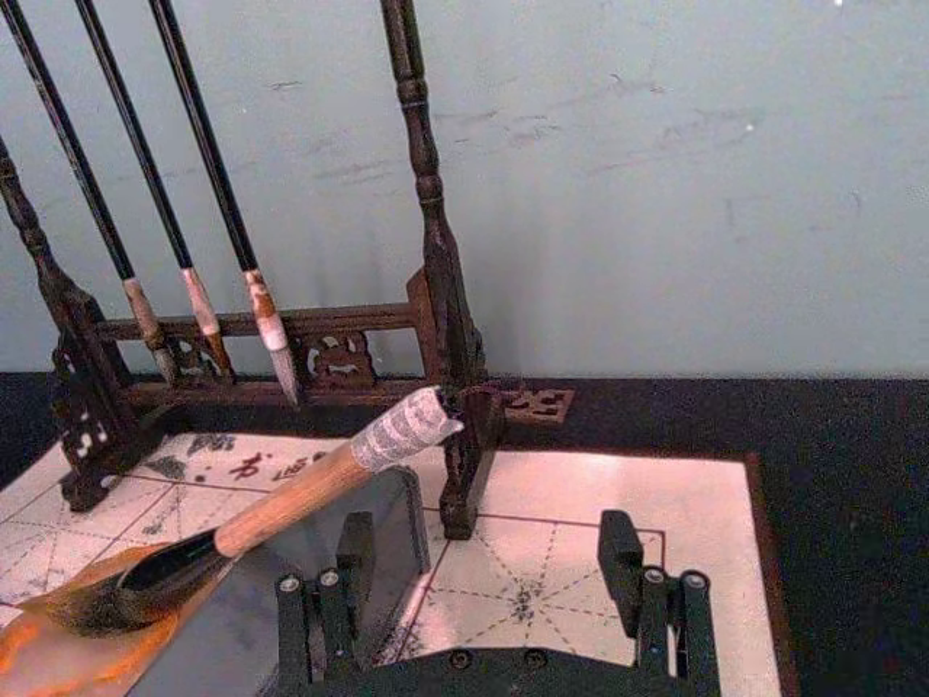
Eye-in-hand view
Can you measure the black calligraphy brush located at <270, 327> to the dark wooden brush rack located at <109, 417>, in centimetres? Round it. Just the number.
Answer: 16
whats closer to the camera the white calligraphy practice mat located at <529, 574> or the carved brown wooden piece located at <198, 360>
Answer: white calligraphy practice mat
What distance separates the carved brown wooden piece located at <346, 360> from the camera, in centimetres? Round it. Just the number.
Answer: 31
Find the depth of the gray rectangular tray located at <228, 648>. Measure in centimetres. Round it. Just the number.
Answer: 18
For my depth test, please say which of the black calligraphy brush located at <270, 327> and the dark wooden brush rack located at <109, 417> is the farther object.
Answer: dark wooden brush rack
